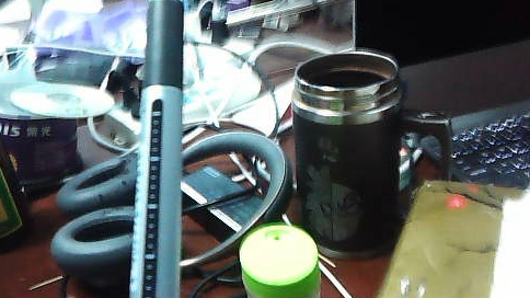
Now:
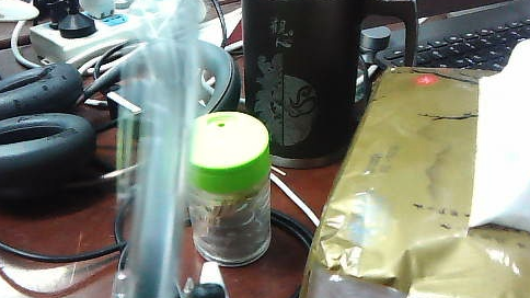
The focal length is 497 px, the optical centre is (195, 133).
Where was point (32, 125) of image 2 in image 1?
[114, 218]
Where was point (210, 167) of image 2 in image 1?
[266, 282]
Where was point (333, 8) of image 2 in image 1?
[372, 132]
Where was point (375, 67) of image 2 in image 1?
[419, 152]
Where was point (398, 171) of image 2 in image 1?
out of view
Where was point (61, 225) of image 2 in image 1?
out of view
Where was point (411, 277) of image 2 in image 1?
out of view
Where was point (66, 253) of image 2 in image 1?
out of view
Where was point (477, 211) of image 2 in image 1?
out of view
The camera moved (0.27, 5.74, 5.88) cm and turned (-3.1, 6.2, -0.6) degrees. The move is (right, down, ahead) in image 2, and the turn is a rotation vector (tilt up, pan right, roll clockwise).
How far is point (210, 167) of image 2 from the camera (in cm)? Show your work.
In image 1: (266, 282)
Lens distortion: small
Corrected for the turn = (266, 282) rotated by (3.1, -6.2, 0.6) degrees = (210, 252)
Parallax in y = 252 - 167 = 85 px
Pixels from centre = 252 - 133 = 119 px
Depth = (focal length * move down - pixels from centre * move ahead) / parallax = (497 * 5.74 - 119 * 5.88) / 85 = (2852.78 - 699.72) / 85 = 2153.06 / 85 = 25.3 cm
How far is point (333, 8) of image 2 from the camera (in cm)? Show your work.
In image 1: (372, 132)
Lens distortion: small
Corrected for the turn = (372, 132) rotated by (3.1, -6.2, 0.6) degrees = (314, 107)
Parallax in y = 107 - 8 = 99 px
Pixels from centre = 107 - 133 = -26 px
Depth = (focal length * move down - pixels from centre * move ahead) / parallax = (497 * 5.74 - (-26) * 5.88) / 99 = (2852.78 - (-152.88)) / 99 = 3005.66 / 99 = 30.4 cm
